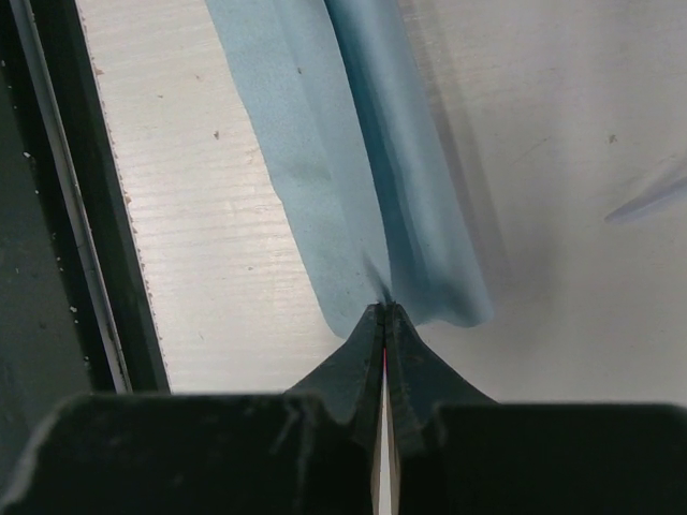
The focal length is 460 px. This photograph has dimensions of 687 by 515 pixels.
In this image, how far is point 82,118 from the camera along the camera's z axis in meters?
0.18

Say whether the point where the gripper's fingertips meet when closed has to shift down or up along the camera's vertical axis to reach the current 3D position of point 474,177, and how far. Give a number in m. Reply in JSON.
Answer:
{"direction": "up", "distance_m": 0.046}

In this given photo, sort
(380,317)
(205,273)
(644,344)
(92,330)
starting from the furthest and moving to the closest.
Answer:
(92,330) > (205,273) > (644,344) > (380,317)

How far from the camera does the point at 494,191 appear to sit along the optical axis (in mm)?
151

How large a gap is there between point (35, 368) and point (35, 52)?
0.13 metres

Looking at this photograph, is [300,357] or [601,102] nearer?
[601,102]

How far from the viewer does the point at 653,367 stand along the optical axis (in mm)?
152

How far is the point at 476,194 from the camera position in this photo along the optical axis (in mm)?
152

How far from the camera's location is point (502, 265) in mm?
156

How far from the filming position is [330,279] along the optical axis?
0.17 metres

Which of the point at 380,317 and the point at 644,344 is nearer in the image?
the point at 380,317

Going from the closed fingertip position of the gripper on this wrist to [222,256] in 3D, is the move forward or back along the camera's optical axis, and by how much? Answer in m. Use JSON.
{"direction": "forward", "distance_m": 0.028}

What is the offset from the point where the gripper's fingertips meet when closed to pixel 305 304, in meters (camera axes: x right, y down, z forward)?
(-0.027, -0.002, 0.026)

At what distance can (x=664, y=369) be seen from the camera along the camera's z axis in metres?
0.15

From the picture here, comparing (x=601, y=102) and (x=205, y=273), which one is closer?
(x=601, y=102)

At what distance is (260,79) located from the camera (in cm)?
15.8

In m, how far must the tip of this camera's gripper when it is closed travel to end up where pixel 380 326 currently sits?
0.03

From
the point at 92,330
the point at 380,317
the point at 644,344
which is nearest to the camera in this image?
the point at 380,317

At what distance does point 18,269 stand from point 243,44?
0.13 m

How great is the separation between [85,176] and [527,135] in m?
0.16

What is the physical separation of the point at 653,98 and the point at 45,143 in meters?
0.22

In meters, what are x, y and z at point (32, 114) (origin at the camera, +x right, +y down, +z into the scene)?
(-0.117, -0.054, 0.188)

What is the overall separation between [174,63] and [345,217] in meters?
0.08

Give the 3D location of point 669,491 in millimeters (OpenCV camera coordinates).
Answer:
(21, 15, 27)

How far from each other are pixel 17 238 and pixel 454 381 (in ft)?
0.63

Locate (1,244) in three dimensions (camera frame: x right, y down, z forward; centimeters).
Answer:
(-13.7, -0.5, 20.0)

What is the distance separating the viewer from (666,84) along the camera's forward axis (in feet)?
0.43
